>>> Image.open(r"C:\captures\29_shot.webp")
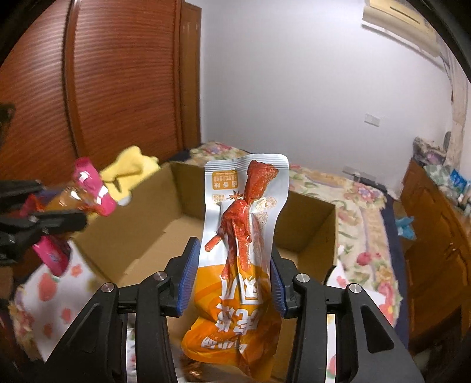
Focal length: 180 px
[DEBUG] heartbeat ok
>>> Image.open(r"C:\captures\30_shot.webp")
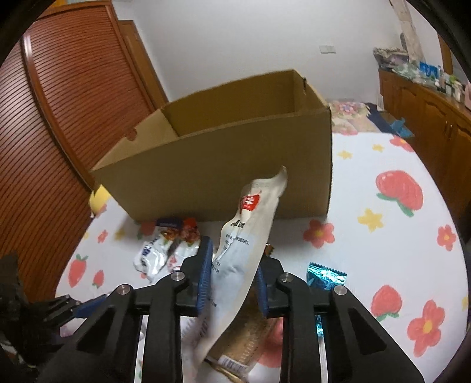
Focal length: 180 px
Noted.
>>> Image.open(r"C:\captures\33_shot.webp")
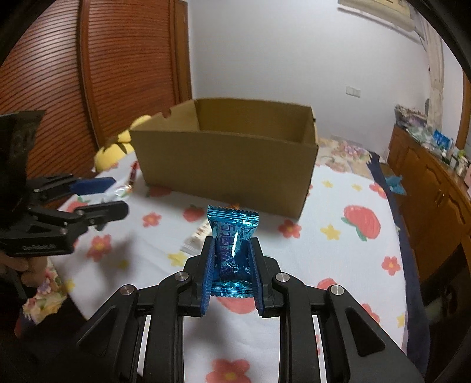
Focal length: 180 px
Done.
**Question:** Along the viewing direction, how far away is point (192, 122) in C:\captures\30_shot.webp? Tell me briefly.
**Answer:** Roughly 1.2 feet.

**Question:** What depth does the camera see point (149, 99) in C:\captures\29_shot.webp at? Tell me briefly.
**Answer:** Roughly 2.7 feet.

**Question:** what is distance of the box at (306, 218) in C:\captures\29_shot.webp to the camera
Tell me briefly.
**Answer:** 0.9 feet or so.

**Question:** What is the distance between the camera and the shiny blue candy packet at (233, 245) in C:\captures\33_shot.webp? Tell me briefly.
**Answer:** Somewhere near 0.4 feet.

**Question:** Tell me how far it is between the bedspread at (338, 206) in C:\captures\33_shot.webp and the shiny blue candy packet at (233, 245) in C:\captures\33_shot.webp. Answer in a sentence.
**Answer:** They're about 0.8 feet apart.

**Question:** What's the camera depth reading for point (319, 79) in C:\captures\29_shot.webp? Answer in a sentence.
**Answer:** The camera is 4.1 feet from point (319, 79) in C:\captures\29_shot.webp.

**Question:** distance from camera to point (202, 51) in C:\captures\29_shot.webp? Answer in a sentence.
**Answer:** I'd estimate 4.9 feet.

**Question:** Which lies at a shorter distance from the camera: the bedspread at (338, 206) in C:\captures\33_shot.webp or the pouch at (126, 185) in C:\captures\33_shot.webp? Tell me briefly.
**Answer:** Should be the pouch.

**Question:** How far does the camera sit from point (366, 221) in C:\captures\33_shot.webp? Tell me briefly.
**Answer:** Estimated at 0.8 feet.

